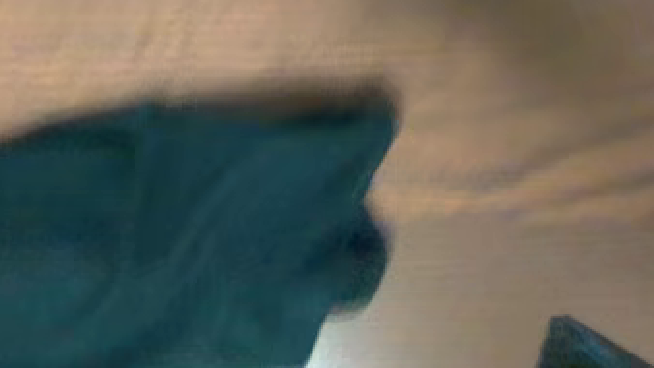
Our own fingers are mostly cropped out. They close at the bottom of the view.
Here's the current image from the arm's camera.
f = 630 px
**In which direction and by how much should the end effector translate sideways to align with the black fabric near [146, 243]? Measure in cm. Round it. Reply in plain English.**
It's 6 cm left.

**distance camera the black fabric near [146, 243]
Measure in cm. Round it. Reply in plain English.**
Its depth is about 32 cm.

